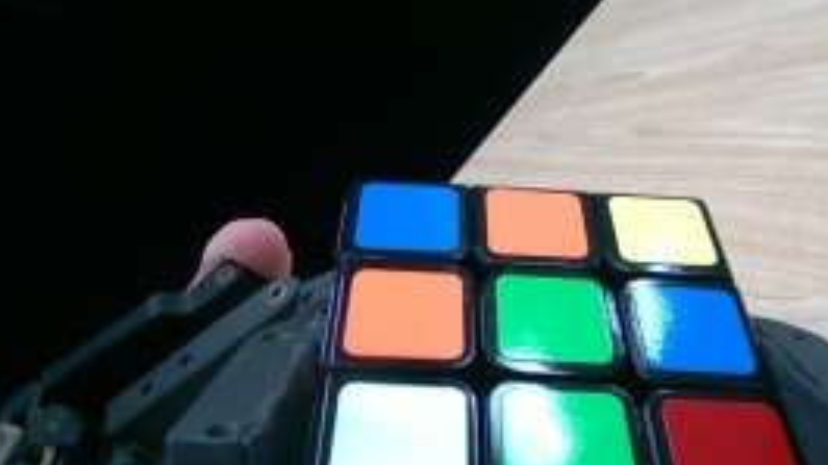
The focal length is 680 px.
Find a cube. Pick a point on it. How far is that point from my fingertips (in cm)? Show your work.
Where the fingertips would meet: pixel (526, 360), depth ≈ 11.2 cm
Cube: pixel (548, 323), depth ≈ 8.8 cm
Forward = object depth - fingertip depth = 8.8 - 11.2 = -2.4 cm
Right of the fingertips ≈ 0.1 cm
Down from the fingertips ≈ -0.6 cm
Total distance = √(forward² + right² + down²) = √((-2.4)² + 0.1² + (-0.6)²) = 2.5 cm
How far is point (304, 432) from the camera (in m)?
0.081
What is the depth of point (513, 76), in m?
1.198
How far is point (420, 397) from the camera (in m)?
0.078
